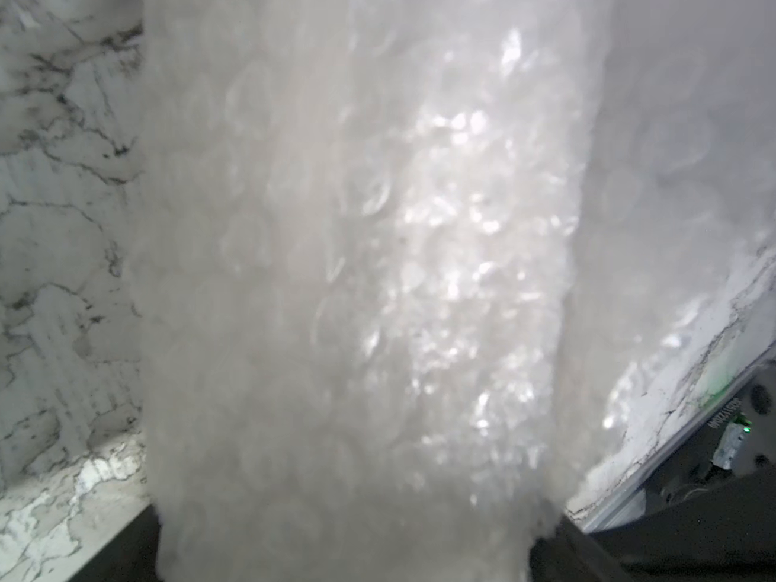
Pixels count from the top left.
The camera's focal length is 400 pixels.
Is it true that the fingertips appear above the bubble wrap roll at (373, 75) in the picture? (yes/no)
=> No.
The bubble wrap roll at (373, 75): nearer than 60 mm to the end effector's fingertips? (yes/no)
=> No.
